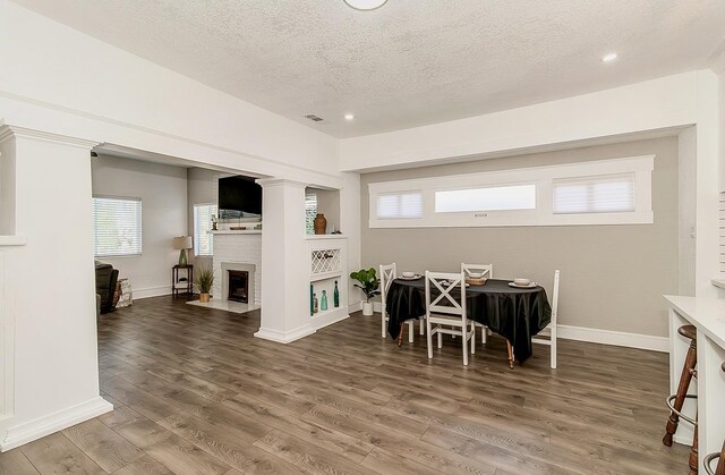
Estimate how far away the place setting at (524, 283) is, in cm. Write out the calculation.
Edges: (508, 282), (538, 284)
Physical size ≈ 32.6 cm
Size in pixels = √((538 - 508)² + (284 - 282)²) = 30 px
Focal length ≈ 340 px
Depth = focal length × physical size / size in pixels = 340 × 32.6 / 30 = 369.5 cm
